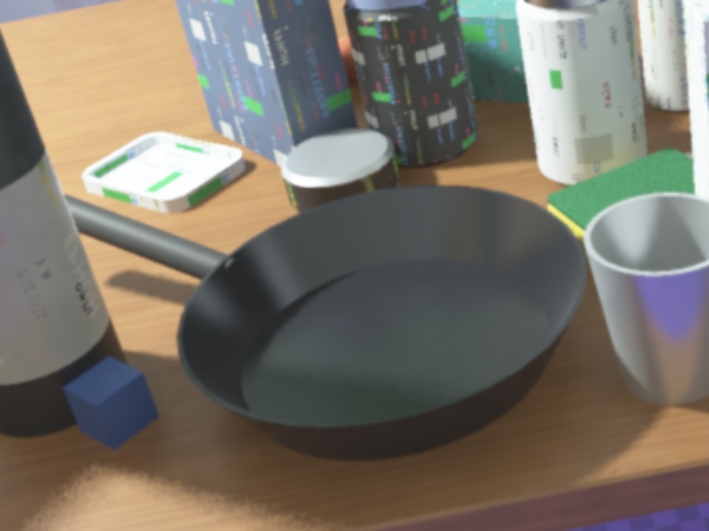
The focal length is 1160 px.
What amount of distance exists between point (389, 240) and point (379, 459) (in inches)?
7.73

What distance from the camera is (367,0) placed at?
2.697 feet

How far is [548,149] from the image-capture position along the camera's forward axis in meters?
0.81

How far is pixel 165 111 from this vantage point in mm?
1088

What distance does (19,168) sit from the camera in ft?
2.08

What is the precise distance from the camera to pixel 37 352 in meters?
0.67

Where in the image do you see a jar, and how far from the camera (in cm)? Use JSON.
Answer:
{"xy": [411, 57], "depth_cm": 83.5}

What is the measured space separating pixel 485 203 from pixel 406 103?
0.465 ft

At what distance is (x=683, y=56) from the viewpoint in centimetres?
84.9

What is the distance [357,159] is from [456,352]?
0.22 m

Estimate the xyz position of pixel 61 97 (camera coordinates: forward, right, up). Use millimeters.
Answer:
(1170, -289, 166)

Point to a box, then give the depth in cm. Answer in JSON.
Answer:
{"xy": [257, 20], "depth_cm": 85.1}

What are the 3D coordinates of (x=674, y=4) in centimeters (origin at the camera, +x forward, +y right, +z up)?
(82.8, 23.5, 19.2)

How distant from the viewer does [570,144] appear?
792mm

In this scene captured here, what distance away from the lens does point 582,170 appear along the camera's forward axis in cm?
79.9
